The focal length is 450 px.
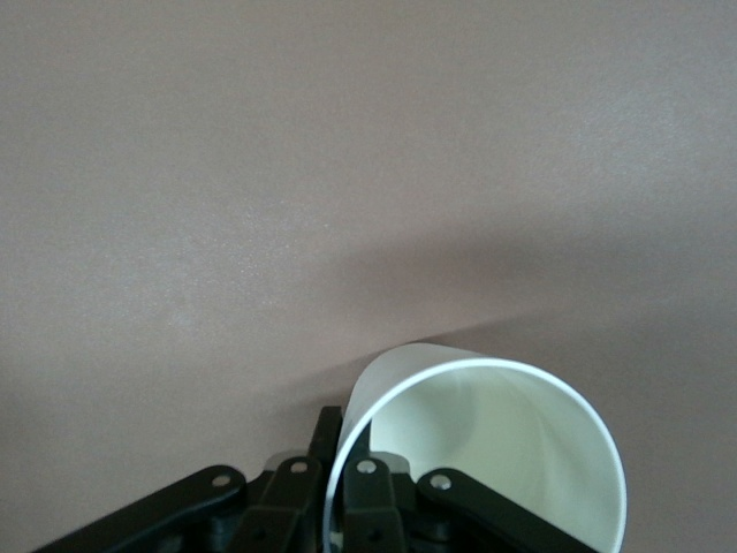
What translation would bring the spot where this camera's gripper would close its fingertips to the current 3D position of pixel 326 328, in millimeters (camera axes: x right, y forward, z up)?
(-9, 27, 42)

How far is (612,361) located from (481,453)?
0.068m

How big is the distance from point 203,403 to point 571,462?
148 millimetres

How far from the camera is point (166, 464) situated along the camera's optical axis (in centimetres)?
19.5

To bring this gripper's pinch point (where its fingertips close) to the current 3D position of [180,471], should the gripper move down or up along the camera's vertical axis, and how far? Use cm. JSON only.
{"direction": "down", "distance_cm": 2.1}

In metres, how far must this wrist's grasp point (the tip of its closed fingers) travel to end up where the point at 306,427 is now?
0.034

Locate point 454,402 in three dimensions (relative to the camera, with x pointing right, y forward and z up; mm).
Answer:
(35, 192, -52)

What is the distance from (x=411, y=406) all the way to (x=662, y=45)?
0.185 metres

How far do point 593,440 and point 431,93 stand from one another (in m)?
0.145

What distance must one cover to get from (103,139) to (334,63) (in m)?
0.104

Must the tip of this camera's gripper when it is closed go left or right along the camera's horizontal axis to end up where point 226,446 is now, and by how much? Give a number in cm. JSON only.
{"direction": "left", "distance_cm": 5.3}

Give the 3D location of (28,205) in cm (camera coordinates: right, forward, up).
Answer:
(-14.9, 19.2, 3.3)

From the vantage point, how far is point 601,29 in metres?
0.185

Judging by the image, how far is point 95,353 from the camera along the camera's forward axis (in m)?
0.193

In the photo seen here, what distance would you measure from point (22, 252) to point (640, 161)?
10.56 inches

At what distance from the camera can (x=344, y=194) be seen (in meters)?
0.189

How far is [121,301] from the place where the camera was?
19.2 cm

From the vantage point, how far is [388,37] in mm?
187

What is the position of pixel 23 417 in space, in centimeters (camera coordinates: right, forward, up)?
(-15.4, 19.5, -6.0)

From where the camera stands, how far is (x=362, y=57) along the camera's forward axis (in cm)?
18.7

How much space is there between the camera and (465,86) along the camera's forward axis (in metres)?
0.187

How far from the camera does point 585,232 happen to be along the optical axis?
0.617 ft
